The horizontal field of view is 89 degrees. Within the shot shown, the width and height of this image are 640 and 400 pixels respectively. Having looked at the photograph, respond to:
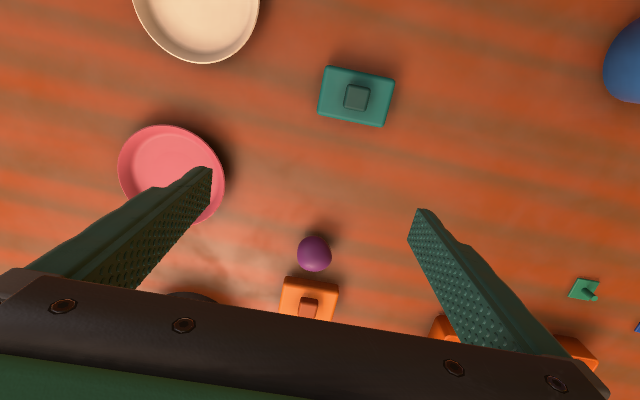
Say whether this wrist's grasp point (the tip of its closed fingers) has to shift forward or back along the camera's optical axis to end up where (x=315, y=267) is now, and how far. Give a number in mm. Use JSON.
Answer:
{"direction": "forward", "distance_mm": 113}

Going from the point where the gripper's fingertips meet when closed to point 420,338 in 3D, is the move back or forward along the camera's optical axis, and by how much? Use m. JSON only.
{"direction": "back", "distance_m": 0.130}

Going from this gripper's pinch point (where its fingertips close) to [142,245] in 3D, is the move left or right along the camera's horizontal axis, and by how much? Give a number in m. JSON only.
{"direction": "left", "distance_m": 0.062}

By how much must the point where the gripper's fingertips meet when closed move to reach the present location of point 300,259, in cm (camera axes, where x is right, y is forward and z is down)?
(-1.5, 11.7, 5.5)

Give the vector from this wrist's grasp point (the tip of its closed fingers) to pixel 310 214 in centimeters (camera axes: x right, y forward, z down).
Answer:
(-0.6, 13.1, 1.1)

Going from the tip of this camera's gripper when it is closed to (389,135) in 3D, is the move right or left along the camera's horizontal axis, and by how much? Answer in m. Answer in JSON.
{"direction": "right", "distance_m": 0.070}

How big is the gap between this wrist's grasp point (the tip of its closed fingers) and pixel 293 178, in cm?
12.2

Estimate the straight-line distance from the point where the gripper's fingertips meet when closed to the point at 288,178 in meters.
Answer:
0.123

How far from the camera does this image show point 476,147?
313 mm

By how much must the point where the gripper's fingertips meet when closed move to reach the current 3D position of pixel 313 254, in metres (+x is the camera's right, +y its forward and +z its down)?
(-0.002, 0.113, 0.050)

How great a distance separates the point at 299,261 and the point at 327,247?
31 mm

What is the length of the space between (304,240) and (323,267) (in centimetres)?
3.3

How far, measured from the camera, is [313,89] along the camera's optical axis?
29.5cm

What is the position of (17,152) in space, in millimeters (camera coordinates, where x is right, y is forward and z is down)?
(-293, 318, -46)

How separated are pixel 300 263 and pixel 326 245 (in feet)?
0.103

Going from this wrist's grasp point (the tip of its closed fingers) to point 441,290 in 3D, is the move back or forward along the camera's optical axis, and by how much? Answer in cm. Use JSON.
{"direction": "back", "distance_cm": 5.3}

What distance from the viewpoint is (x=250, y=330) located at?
0.229 feet

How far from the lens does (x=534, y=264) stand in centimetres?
35.9

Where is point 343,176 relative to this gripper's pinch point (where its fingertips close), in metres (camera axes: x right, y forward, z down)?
(0.027, 0.116, -0.027)

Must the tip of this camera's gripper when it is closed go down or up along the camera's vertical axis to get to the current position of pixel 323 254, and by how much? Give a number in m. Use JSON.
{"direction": "down", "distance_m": 0.050}
